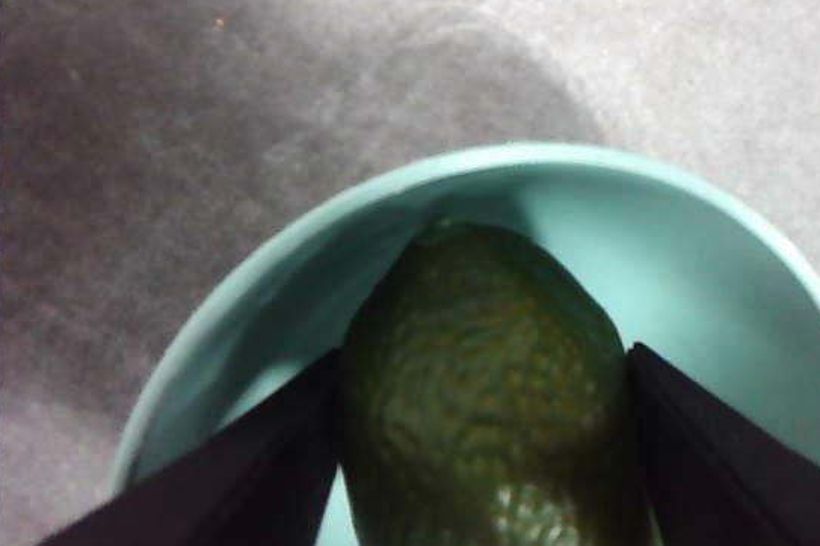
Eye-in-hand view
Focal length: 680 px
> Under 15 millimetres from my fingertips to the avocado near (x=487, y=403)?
No.
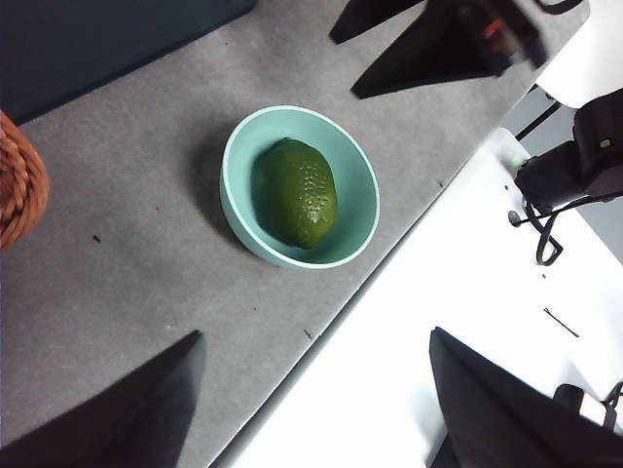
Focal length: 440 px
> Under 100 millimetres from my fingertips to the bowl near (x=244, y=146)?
No.
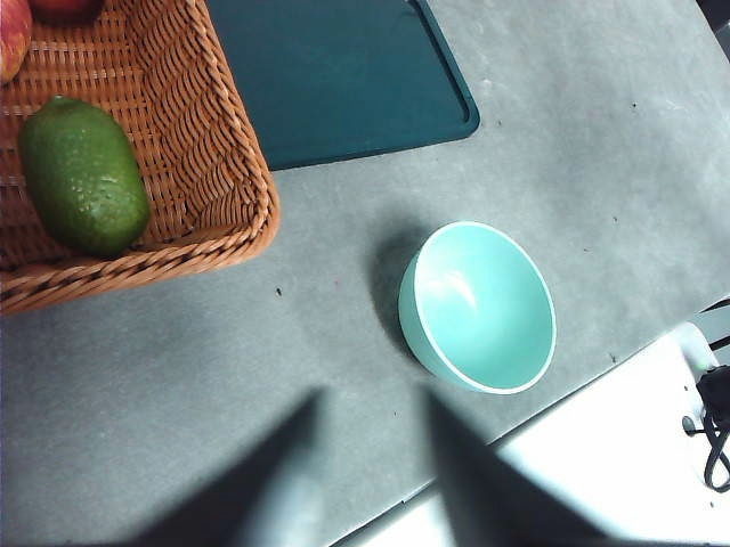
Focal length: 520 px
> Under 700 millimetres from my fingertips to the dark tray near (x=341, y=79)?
Yes.
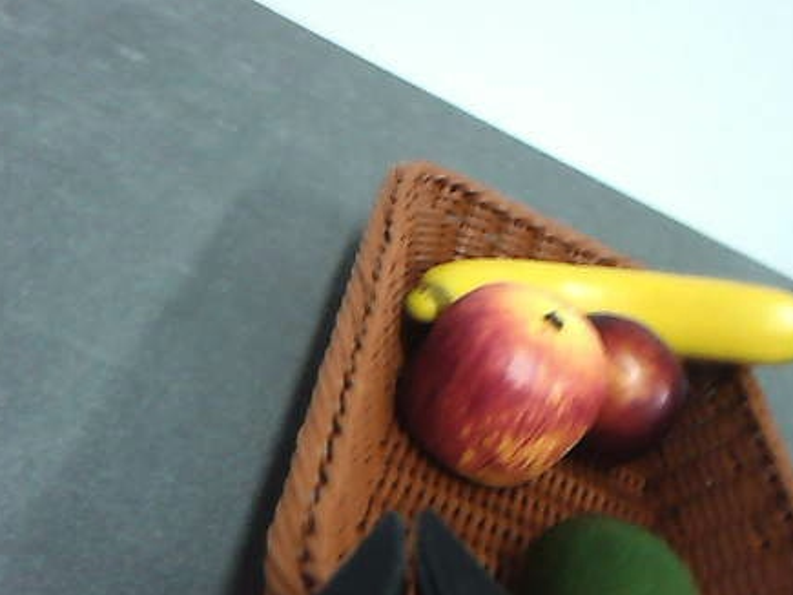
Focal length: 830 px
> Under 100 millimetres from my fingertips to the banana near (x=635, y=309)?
No.
